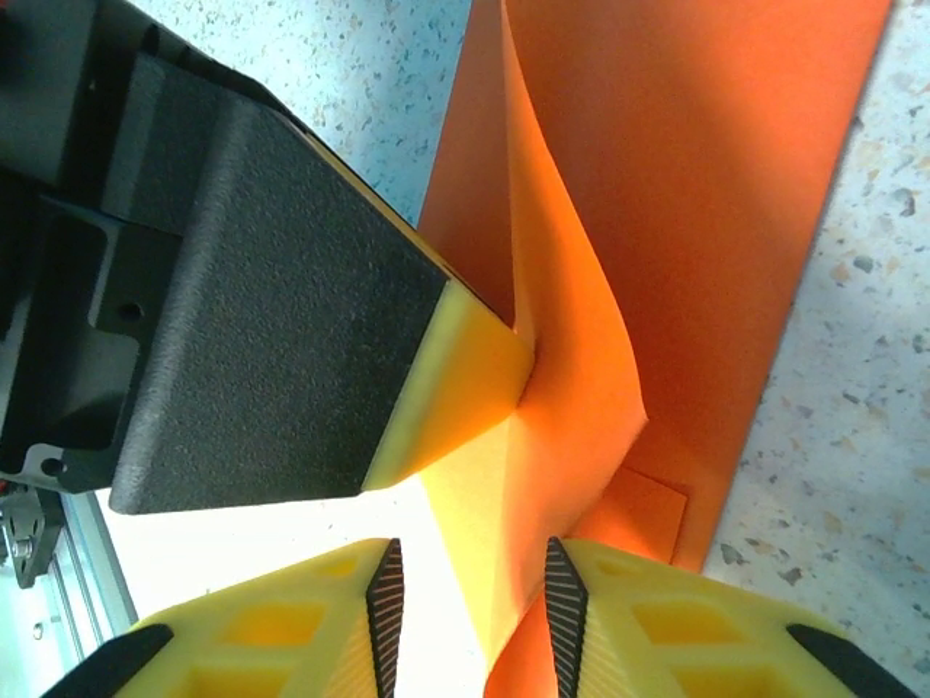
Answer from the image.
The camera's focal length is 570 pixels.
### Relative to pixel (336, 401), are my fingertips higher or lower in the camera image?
The fingertips are lower in the camera image.

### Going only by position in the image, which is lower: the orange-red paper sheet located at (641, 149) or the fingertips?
In the image, the fingertips appear lower than the orange-red paper sheet located at (641, 149).

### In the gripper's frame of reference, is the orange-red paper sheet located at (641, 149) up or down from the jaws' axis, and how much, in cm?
The gripper should go 5.9 centimeters up.

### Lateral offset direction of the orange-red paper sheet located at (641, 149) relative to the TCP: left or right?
Right for the orange-red paper sheet.

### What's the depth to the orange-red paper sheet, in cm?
11.6 centimeters, roughly.

